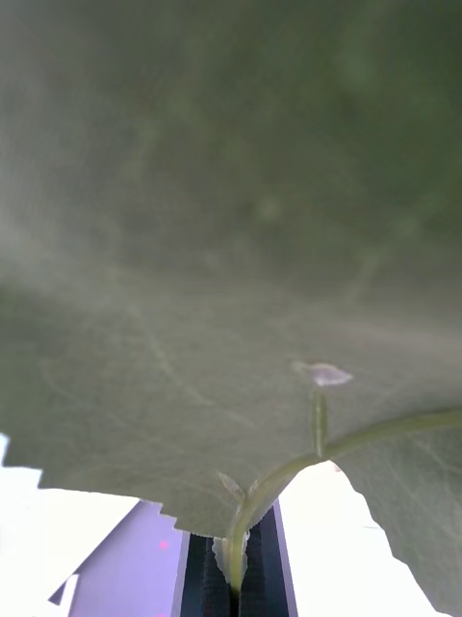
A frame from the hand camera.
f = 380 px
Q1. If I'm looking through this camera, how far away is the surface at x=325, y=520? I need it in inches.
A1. Somewhere near 18.0 inches.

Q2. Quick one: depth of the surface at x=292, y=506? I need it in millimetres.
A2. I'd estimate 517 millimetres.

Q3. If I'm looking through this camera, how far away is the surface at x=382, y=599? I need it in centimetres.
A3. The camera is 35.2 centimetres from the surface at x=382, y=599.

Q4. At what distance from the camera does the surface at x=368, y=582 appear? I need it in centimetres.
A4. 37.0 centimetres.

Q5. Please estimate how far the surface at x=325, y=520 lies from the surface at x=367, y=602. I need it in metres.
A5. Approximately 0.102 metres.

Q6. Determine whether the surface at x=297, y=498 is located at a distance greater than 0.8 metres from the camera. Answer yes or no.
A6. No

